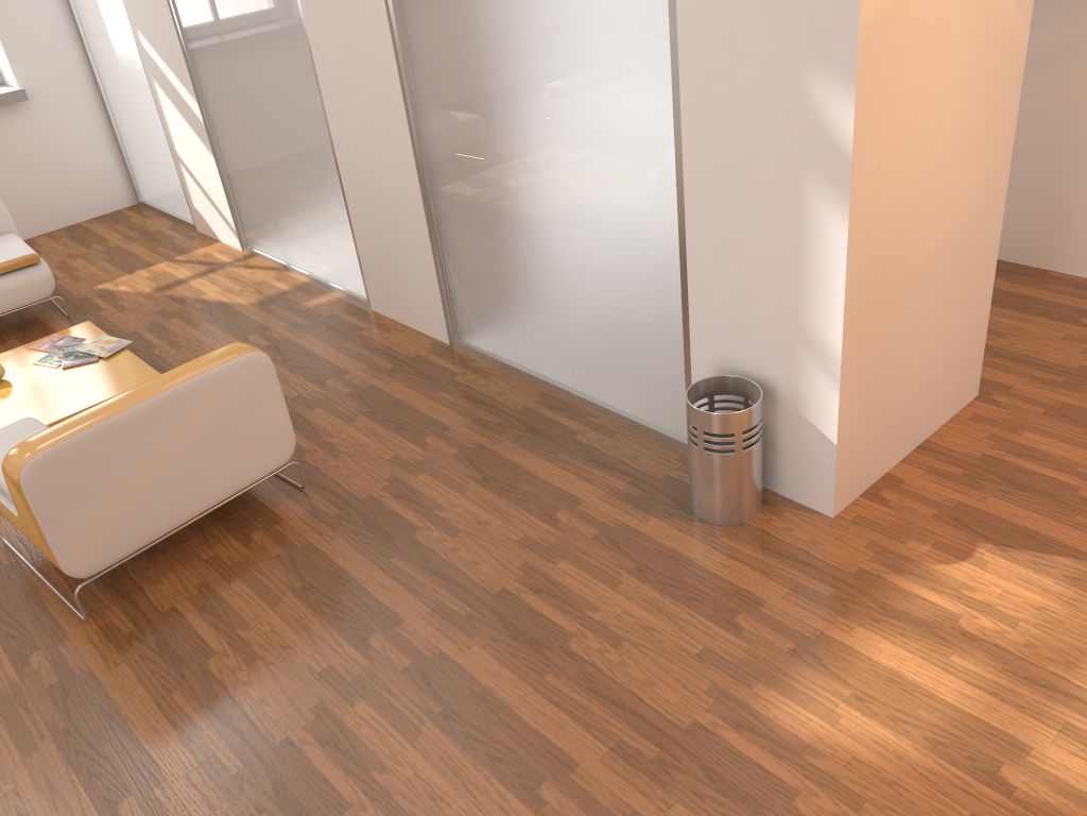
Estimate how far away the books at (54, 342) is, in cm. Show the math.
Opposite edges: (30, 345), (86, 339)
Actual size ≈ 28.6 cm
Apparent size = √((86 − 30)² + (345 − 339)²) = 56 px
Focal length ≈ 940 px
Depth = focal length × actual size ÷ apparent size = 940 × 28.6 ÷ 56 = 480.1 cm
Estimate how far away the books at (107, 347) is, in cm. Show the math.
Opposite edges: (76, 349), (131, 342)
Actual size ≈ 27.9 cm
Apparent size = √((131 − 76)² + (349 − 342)²) = 55 px
Depth = focal length × actual size ÷ apparent size = 940 × 27.9 ÷ 55 = 476.8 cm
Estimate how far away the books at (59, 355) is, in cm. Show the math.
Opposite edges: (35, 364), (78, 344)
Actual size ≈ 23.9 cm
Apparent size = √((78 − 35)² + (364 − 344)²) = 47 px
Depth = focal length × actual size ÷ apparent size = 940 × 23.9 ÷ 47 = 478.0 cm
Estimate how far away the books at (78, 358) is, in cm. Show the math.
Opposite edges: (61, 366), (98, 357)
Actual size ≈ 18.7 cm
Apparent size = √((98 − 61)² + (366 − 357)²) = 38 px
Depth = focal length × actual size ÷ apparent size = 940 × 18.7 ÷ 38 = 462.6 cm
